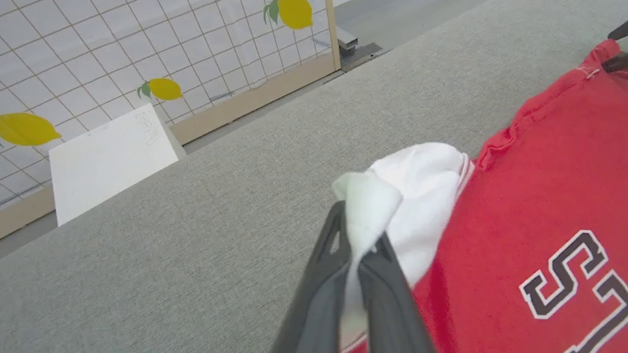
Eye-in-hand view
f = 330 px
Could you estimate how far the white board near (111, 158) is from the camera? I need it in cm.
approx. 66.4 centimetres

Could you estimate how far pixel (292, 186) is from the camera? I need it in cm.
approx. 26.2 centimetres

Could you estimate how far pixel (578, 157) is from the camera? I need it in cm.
approx. 22.9 centimetres

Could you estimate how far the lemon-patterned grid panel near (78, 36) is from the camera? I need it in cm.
approx. 60.9 centimetres

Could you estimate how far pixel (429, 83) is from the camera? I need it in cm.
approx. 31.6 centimetres

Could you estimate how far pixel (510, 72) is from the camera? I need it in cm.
approx. 30.5 centimetres

